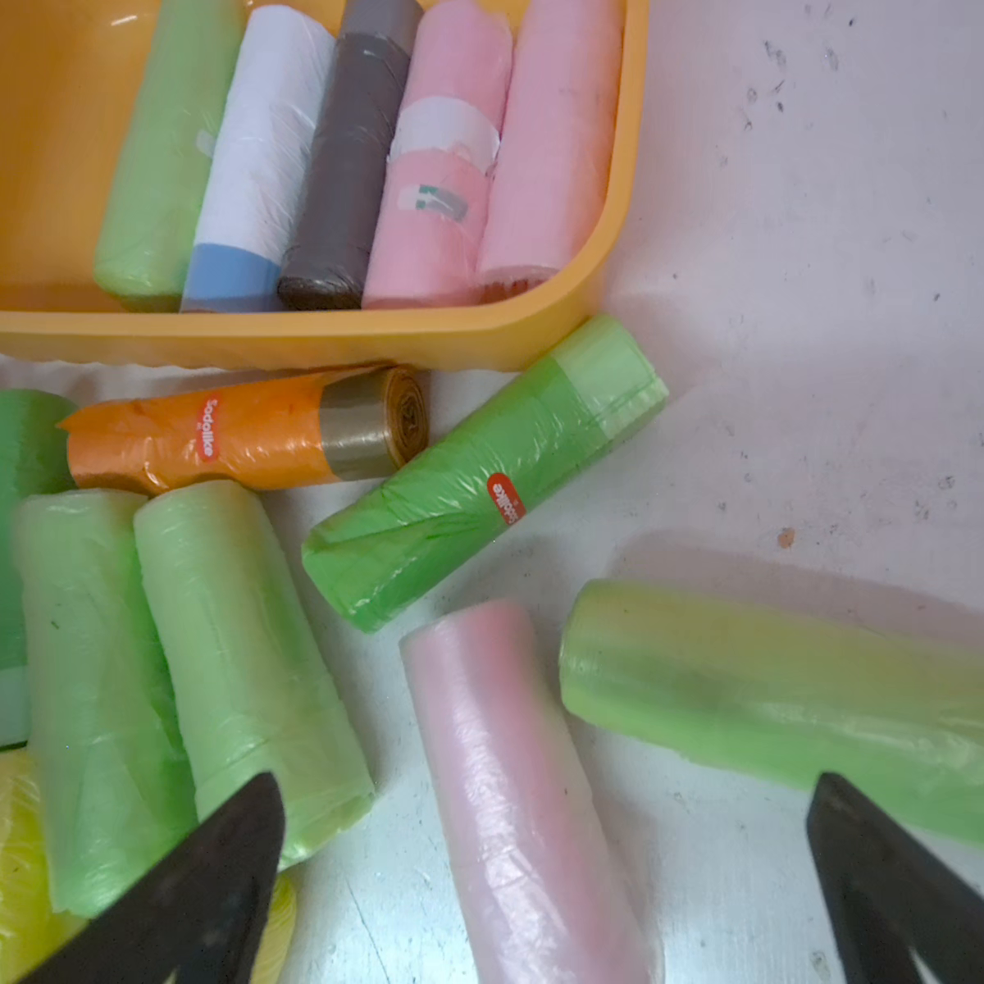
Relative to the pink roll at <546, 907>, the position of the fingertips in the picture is higher.
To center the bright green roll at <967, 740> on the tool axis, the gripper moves 12.3 centimeters right and 4.5 centimeters down.
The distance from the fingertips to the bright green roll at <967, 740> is 14.1 centimeters.
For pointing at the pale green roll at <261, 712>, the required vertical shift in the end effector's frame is down.
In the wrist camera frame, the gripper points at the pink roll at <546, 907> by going down.
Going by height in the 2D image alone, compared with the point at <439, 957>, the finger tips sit higher.
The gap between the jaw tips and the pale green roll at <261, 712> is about 14.5 centimeters.
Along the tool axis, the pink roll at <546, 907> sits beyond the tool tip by 3.7 centimeters.
